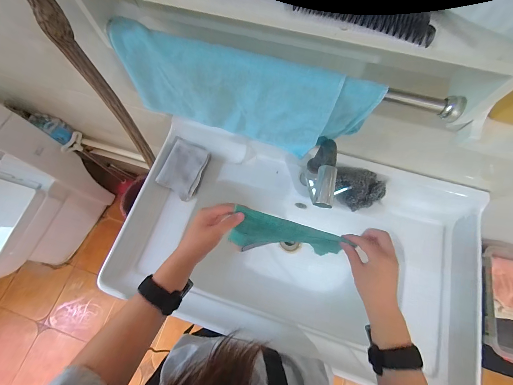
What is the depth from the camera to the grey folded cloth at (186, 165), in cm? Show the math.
Opposite edges: (196, 144), (172, 191)
Actual size parallel to the image plane ≈ 14.1 cm
Size in pixels = √((196 - 172)² + (191 - 144)²) = 53 px
Focal length ≈ 240 px
Distance from the camera = focal length × actual size / size in pixels = 240 × 14.1 / 53 = 63.8 cm
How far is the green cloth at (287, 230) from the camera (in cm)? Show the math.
Opposite edges: (234, 206), (349, 243)
Actual size parallel to the image plane ≈ 23.4 cm
Size in pixels = √((349 - 234)² + (243 - 206)²) = 121 px
Distance from the camera = focal length × actual size / size in pixels = 240 × 23.4 / 121 = 46.4 cm
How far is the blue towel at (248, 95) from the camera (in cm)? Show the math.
Opposite edges: (107, 31), (381, 100)
Actual size parallel to the image plane ≈ 45.8 cm
Size in pixels = √((381 - 107)² + (100 - 31)²) = 283 px
Distance from the camera = focal length × actual size / size in pixels = 240 × 45.8 / 283 = 38.8 cm
